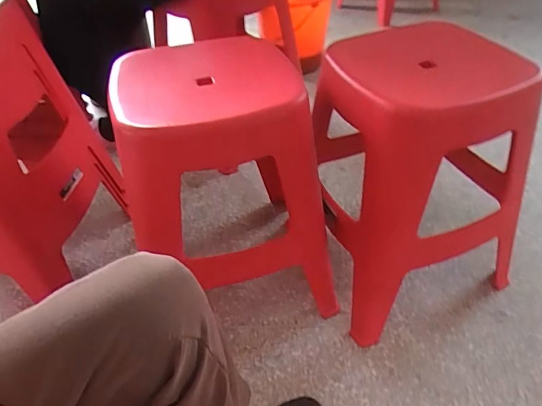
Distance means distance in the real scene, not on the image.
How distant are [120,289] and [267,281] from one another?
0.575 m

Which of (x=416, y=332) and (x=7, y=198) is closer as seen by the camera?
(x=7, y=198)

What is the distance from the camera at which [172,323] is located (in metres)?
0.393

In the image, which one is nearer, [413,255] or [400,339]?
[413,255]

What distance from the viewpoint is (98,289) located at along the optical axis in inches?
15.70

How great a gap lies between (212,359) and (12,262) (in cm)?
51.1

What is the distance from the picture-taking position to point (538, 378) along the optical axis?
0.762m

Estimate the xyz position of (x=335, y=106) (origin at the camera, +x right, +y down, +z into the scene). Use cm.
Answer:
(12.3, -18.4, 81.9)

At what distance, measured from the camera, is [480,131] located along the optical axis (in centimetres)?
60.0

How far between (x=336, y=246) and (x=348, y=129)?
27.0 cm

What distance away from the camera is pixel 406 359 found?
81.0cm

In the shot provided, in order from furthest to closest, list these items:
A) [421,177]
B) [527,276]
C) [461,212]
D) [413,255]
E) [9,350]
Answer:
1. [461,212]
2. [527,276]
3. [413,255]
4. [421,177]
5. [9,350]

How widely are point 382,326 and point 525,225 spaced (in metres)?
0.494

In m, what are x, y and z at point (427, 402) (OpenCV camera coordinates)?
(0.271, 0.346, 0.751)

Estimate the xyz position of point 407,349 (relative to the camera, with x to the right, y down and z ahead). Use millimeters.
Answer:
(261, 280, 826)

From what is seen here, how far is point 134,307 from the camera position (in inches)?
14.81

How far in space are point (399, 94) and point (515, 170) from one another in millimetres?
275

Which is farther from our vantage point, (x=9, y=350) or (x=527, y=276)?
(x=527, y=276)

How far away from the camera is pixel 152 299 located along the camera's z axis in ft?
1.271

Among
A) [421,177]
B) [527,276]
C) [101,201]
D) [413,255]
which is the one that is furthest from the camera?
[101,201]

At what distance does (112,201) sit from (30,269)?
1.522 ft

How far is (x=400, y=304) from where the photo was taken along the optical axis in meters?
0.886

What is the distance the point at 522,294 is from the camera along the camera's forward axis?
0.907 meters
